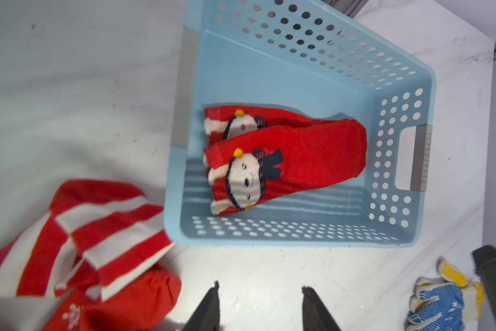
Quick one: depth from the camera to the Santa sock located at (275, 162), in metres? Somewhere near 0.245 metres.
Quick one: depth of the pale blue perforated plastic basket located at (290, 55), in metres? Somewhere near 0.253 metres.
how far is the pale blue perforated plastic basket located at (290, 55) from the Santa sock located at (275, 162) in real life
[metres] Estimated: 0.124 metres.
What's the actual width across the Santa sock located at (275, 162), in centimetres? That'd be about 8.1 centimetres.
